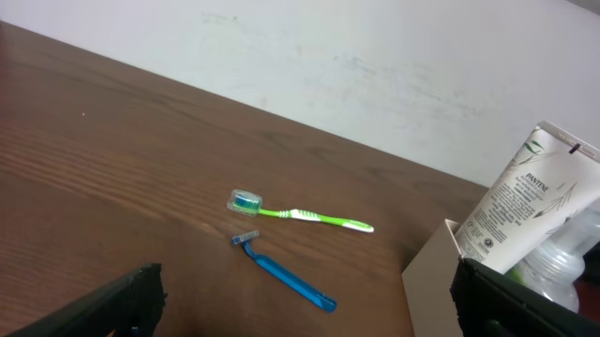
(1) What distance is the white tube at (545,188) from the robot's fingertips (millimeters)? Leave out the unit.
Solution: 231
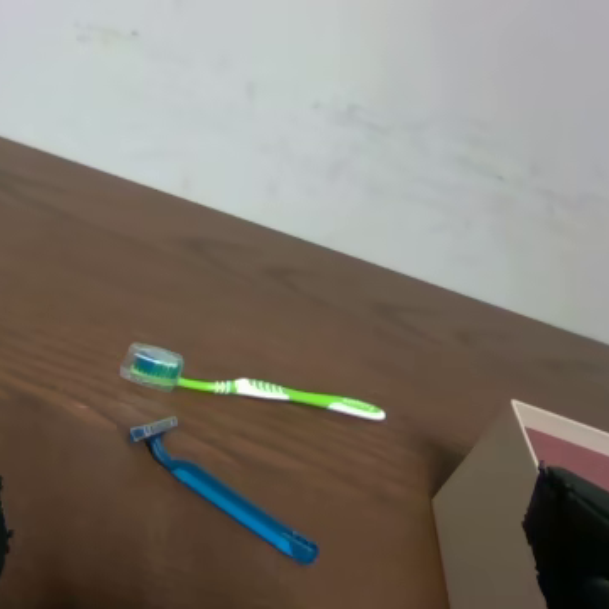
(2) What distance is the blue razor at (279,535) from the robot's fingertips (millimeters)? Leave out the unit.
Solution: 204
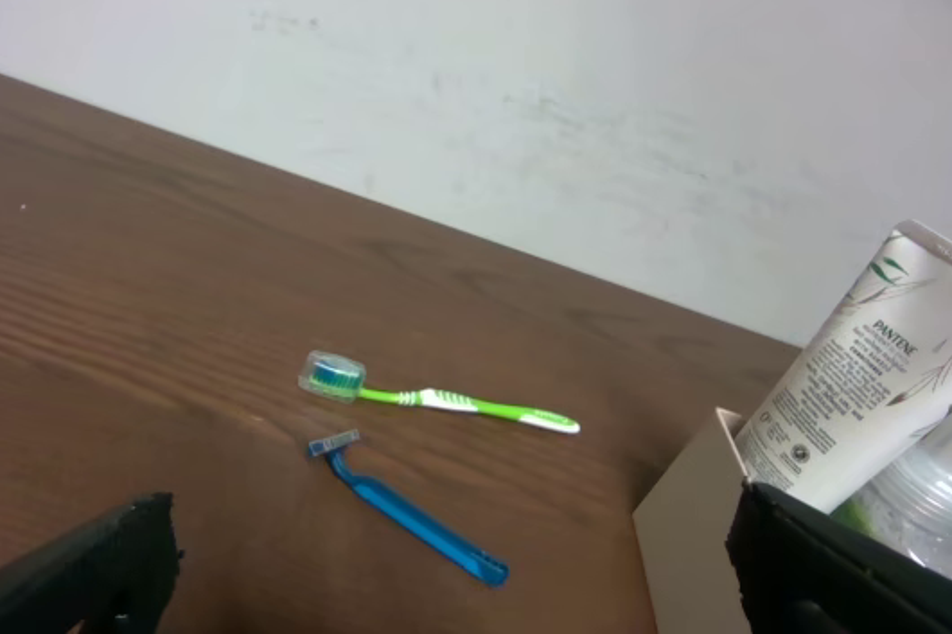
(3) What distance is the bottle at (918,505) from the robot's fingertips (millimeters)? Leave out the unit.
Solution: 255
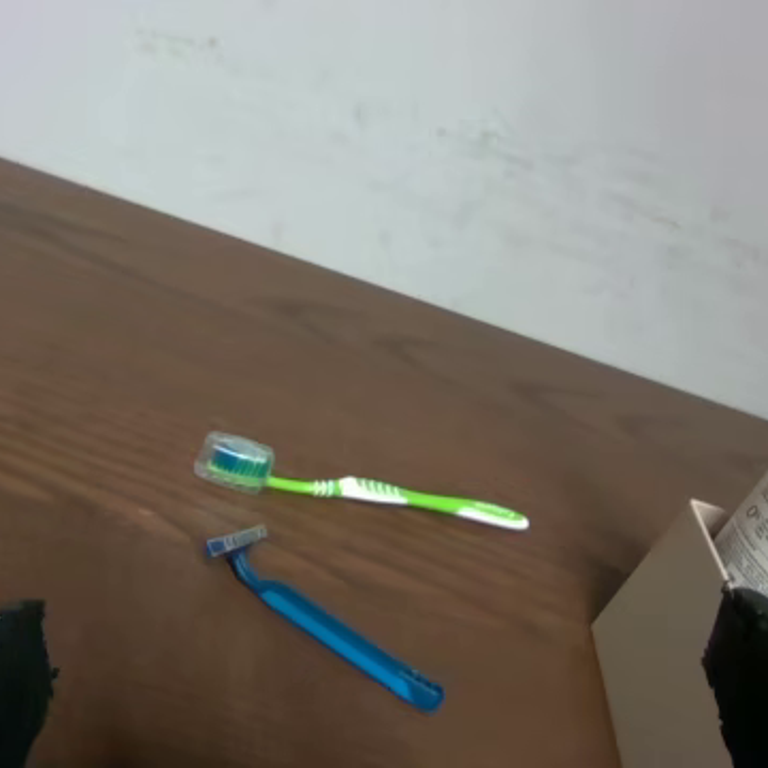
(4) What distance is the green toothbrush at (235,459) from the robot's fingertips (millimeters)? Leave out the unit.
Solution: 253
